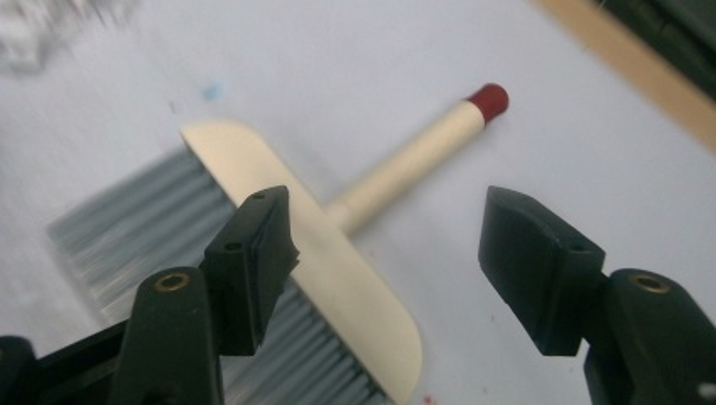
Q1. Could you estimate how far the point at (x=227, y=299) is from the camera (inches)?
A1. 2.8 inches

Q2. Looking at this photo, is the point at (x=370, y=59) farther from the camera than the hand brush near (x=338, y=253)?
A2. yep

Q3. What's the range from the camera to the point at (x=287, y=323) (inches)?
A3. 6.7 inches

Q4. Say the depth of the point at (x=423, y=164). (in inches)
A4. 8.7 inches

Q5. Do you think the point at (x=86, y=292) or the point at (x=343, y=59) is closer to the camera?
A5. the point at (x=86, y=292)

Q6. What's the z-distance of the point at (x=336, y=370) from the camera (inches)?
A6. 6.5 inches

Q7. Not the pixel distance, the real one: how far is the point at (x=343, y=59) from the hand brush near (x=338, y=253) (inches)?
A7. 5.3 inches

